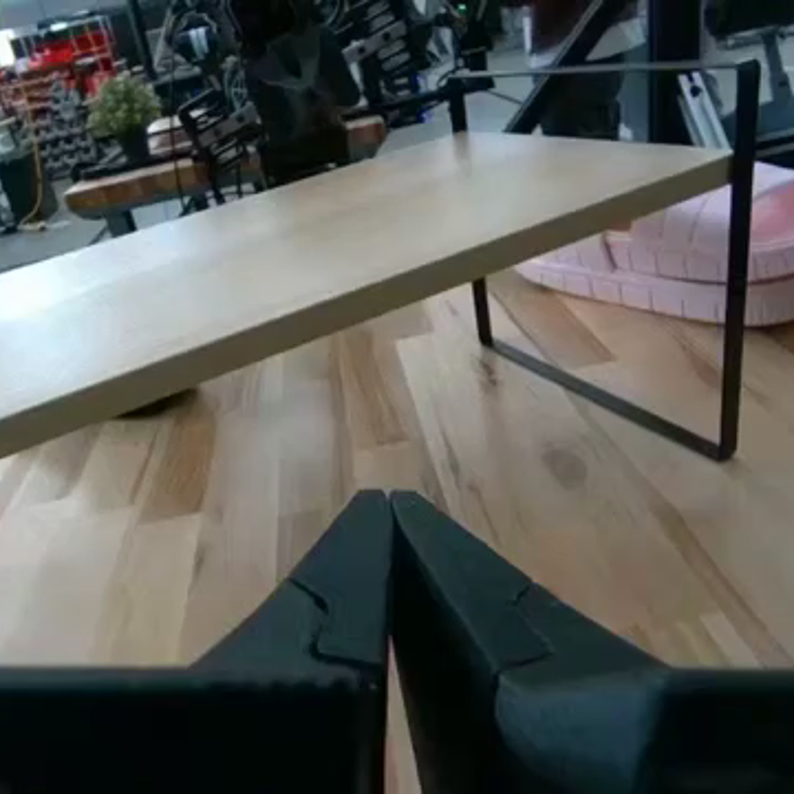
I need to know whether the pink slide is less than 30 centimetres from the hand's fingertips.
no
